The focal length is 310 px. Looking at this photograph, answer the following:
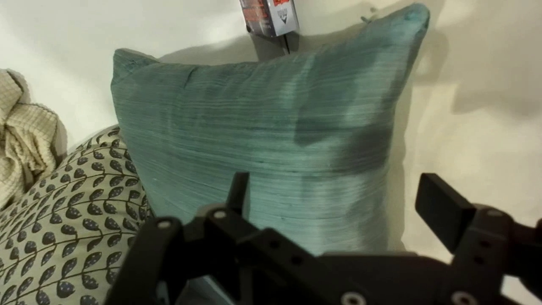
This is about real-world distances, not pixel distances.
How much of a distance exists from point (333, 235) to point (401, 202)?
0.098 metres

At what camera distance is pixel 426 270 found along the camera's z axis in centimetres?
9.0

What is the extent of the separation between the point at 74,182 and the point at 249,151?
0.934 feet

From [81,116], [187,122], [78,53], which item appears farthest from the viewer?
[81,116]

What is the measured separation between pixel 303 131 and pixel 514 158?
7.11 inches

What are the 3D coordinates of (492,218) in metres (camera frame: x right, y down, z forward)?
(0.080, 0.023, 0.113)

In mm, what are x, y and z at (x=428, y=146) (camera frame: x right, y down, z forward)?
(125, -6, 249)

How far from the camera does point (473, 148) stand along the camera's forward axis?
24.5 cm

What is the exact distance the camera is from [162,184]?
1.057 ft

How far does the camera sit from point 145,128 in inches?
12.94

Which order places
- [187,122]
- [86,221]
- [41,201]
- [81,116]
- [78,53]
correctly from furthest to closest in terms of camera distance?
[81,116] → [78,53] → [41,201] → [86,221] → [187,122]

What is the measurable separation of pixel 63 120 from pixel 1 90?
78 millimetres

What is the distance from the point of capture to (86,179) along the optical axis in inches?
15.26

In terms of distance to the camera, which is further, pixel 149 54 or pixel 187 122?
pixel 149 54

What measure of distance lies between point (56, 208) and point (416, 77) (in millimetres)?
398

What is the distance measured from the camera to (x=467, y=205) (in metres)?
0.125

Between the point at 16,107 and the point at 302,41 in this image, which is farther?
the point at 16,107

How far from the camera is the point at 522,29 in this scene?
0.207 meters

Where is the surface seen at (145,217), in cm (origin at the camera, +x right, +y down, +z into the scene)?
(-16.2, 8.2, 39.5)

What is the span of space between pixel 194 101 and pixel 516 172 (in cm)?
27.6

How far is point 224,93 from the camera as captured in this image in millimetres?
257

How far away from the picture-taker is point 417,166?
26.0 cm

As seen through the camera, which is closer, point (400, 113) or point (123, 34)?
point (400, 113)
